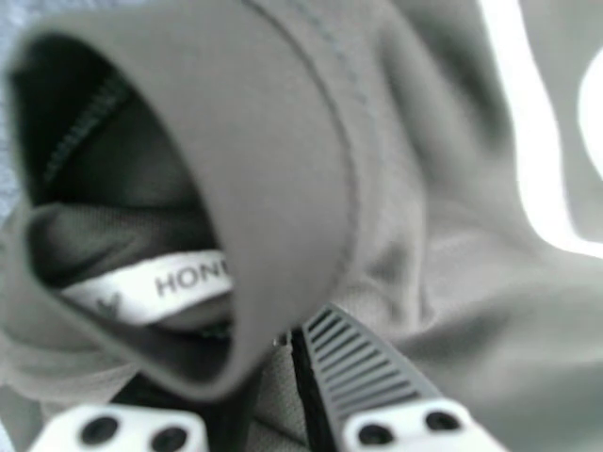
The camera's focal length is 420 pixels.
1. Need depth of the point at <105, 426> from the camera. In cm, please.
7.2
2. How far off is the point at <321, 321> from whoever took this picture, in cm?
10.6
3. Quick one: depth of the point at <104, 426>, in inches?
2.8
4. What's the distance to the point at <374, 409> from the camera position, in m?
0.079
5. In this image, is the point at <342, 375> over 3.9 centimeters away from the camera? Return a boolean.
true
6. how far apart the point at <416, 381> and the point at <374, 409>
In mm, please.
11
